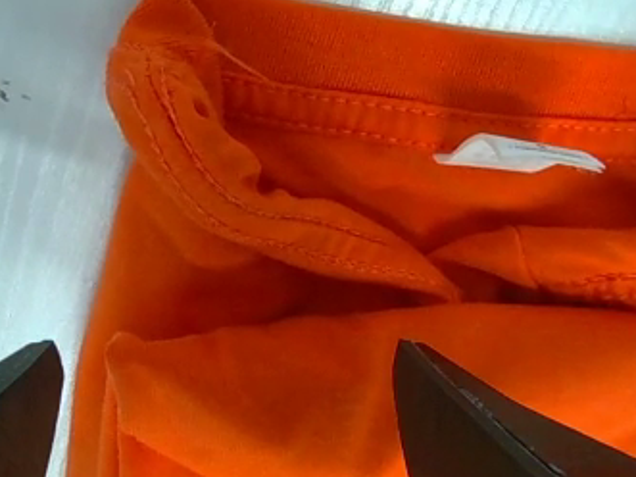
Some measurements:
Q: How much distance separates the camera from the spot at 621,145? (Unit: metres) Round it. Leave out the unit.
A: 0.20
Q: Need depth of the spot at 489,264 from the camera. (Unit: metres) Round it. Leave out the unit.
A: 0.21
Q: Estimate the true distance between the spot at 72,437 and the spot at 185,470. (Unit: metres) Round it. Leave out the unit.
A: 0.05
Q: Taking 0.45 meters as the threshold, is the spot at 72,437 beyond it from the camera?
A: no
Q: I want to know how far the spot at 10,79 is from the camera. (Unit: metres) Round it. Leave out the unit.
A: 0.18
